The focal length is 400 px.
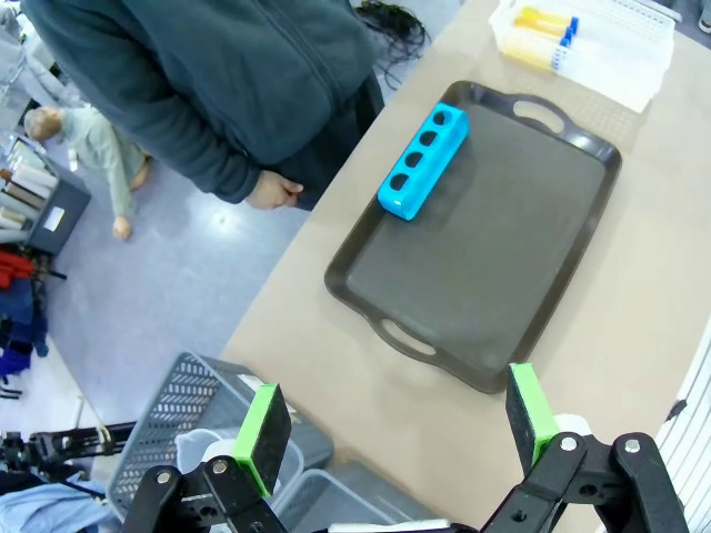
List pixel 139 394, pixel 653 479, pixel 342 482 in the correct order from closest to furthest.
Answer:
pixel 653 479
pixel 342 482
pixel 139 394

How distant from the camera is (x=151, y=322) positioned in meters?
1.812

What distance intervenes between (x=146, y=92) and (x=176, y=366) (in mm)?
375

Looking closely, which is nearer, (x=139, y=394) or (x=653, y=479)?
(x=653, y=479)

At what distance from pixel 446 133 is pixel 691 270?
40.2 cm

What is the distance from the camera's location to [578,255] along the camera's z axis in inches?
17.95

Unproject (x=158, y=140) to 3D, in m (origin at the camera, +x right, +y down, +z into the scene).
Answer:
(-0.295, -0.195, 0.524)

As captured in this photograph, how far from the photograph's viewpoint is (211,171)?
61.3 centimetres

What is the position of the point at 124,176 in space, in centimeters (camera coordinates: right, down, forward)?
(-133.1, -55.2, 199.2)

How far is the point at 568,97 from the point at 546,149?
0.382 ft

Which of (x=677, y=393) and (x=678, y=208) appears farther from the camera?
(x=678, y=208)

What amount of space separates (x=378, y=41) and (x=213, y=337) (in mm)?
1638

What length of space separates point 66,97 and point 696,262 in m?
3.960

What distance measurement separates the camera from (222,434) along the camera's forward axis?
45.6cm

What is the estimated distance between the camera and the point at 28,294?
1.963 metres

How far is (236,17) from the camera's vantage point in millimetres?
445

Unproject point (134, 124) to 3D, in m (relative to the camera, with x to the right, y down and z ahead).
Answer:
(-0.317, -0.210, 0.486)

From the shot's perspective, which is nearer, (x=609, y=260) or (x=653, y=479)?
(x=653, y=479)

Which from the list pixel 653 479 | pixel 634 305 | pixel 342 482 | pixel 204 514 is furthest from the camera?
pixel 634 305

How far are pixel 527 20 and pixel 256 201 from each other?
1.960 feet

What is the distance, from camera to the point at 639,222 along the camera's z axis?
1.530 feet

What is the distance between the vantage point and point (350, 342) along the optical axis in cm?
54.8

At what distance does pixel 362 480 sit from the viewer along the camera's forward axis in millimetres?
434
